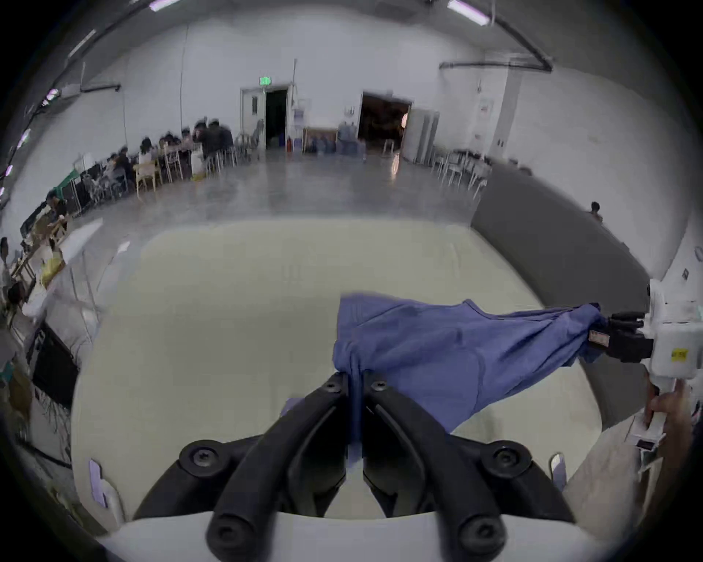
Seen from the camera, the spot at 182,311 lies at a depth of 0.52 meters.
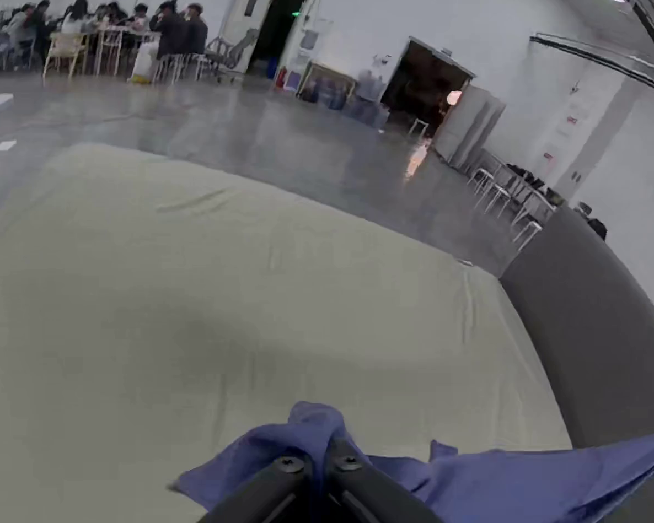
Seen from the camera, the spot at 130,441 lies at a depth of 0.37 meters.
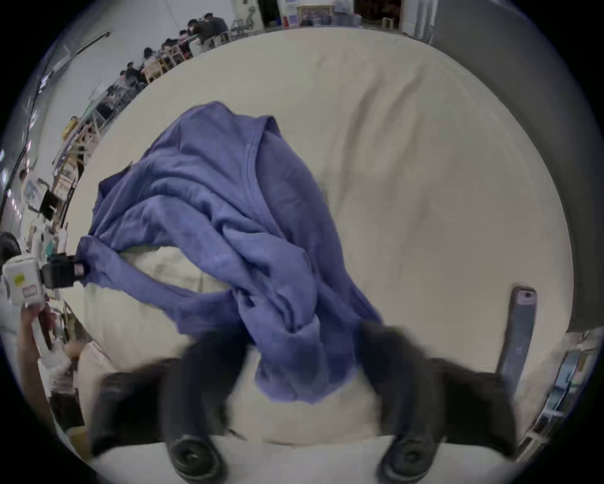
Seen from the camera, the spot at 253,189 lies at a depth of 0.19 meters.
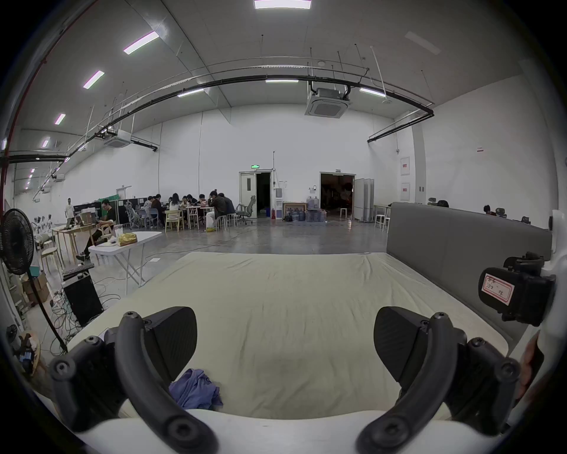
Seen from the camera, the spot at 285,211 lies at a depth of 6.72 meters.
